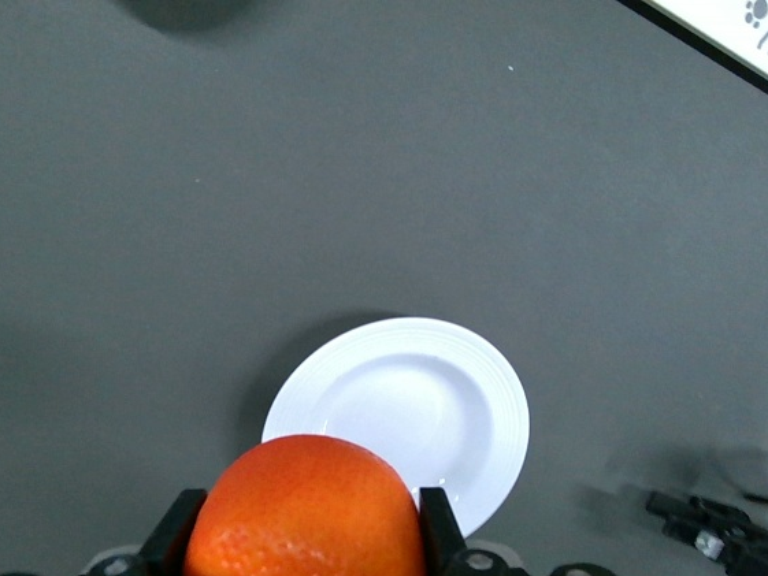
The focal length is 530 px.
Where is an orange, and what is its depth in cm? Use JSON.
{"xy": [305, 564], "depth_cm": 11.3}
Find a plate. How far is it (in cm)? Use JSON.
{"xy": [418, 390], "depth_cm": 43.2}
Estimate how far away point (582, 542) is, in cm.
53.2
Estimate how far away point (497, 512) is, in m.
0.501
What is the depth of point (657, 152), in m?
0.422
